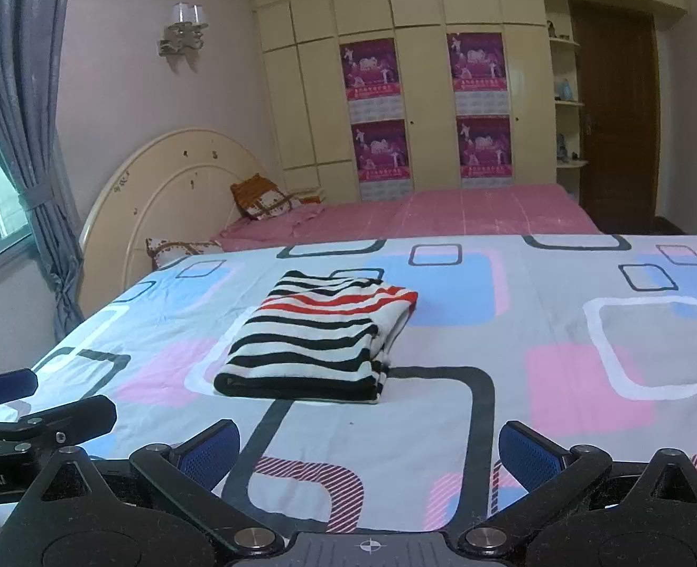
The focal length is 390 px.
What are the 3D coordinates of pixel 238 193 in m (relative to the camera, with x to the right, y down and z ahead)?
(-0.638, -0.530, 2.198)

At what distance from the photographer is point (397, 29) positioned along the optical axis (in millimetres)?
2340

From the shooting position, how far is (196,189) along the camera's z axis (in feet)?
6.067

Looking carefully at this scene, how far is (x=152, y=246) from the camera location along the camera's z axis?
1.500 meters

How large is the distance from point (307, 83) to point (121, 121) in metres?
1.585

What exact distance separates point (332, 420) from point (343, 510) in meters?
0.117

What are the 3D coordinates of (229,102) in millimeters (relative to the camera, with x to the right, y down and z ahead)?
(-740, -1134, 2201)

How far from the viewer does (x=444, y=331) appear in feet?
1.762

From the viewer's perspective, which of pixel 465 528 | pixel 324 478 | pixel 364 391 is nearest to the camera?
pixel 465 528

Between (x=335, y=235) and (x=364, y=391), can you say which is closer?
(x=364, y=391)

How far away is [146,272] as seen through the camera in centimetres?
148.6

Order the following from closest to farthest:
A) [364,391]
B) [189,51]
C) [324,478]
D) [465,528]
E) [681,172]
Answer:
[465,528], [324,478], [364,391], [189,51], [681,172]

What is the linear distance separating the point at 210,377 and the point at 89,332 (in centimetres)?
39.7

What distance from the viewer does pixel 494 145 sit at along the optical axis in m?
2.578

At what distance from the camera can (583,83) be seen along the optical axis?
8.201ft

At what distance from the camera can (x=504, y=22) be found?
7.059 feet

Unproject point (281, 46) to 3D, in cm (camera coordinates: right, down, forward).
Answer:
(-50.2, -175.7, 251.5)

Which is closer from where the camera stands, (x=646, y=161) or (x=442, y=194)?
(x=442, y=194)

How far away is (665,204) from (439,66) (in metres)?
2.390

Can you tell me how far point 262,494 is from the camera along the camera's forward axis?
324mm

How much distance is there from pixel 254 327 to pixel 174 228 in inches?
53.72

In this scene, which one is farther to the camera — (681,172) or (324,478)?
(681,172)

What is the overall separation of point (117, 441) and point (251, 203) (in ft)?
6.376
